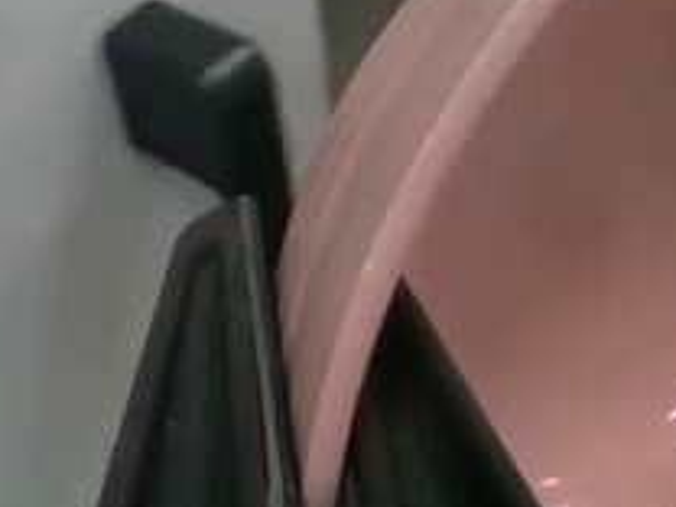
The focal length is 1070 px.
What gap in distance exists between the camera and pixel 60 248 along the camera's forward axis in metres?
0.159

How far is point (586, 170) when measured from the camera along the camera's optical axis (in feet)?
0.498

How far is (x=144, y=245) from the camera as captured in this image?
0.582 feet

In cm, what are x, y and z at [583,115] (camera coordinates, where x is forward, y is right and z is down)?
(14.7, 3.2, -1.8)

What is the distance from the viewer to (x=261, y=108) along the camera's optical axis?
0.152 meters

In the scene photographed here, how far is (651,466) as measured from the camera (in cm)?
16.8

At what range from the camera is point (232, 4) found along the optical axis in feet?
0.563

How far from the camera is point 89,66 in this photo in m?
0.149

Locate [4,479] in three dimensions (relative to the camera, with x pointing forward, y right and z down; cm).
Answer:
(17.1, -5.6, 3.8)

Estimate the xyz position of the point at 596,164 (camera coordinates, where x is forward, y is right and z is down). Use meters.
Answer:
(0.152, 0.034, -0.012)

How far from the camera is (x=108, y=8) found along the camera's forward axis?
0.148 metres

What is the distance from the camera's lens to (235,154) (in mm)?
152
